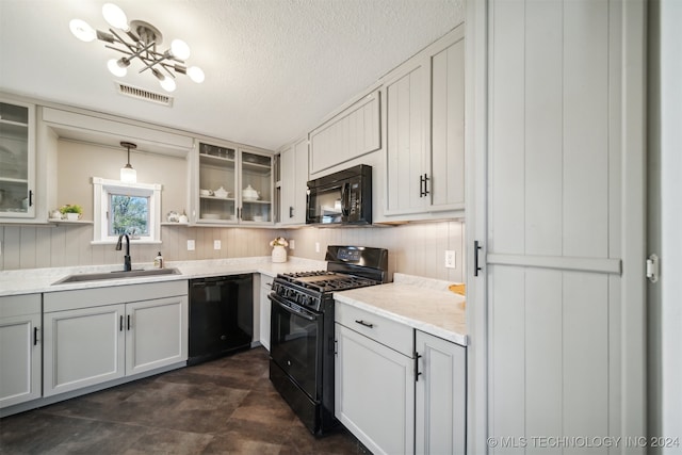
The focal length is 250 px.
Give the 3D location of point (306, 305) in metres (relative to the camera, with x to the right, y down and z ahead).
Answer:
(-0.24, 0.53, 1.73)

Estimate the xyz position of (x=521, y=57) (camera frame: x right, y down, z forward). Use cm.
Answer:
(61, -58, 85)

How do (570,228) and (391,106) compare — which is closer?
(570,228)

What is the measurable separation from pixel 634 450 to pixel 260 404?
2.07m

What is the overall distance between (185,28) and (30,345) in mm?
2424

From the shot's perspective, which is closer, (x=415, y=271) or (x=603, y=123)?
(x=603, y=123)

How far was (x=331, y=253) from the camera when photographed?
100 inches

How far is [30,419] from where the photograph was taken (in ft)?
5.86

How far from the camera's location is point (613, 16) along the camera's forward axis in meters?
0.68

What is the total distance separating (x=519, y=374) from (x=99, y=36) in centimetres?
235

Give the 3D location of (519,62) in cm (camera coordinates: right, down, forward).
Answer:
(61, -56, 86)

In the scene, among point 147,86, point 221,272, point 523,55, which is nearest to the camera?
point 523,55

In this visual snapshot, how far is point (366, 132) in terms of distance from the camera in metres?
1.90

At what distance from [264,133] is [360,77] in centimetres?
138

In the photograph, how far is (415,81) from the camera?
156 centimetres

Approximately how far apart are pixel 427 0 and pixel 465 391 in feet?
5.69

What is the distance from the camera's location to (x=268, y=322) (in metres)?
2.76

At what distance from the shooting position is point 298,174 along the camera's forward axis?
2766 mm

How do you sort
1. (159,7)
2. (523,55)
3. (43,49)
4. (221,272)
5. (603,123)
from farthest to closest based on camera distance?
(221,272), (43,49), (159,7), (523,55), (603,123)

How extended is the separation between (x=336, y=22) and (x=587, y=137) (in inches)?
48.7

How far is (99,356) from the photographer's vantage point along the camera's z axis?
81.0 inches

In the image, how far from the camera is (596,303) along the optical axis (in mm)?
714

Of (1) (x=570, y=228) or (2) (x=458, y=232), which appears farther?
(2) (x=458, y=232)
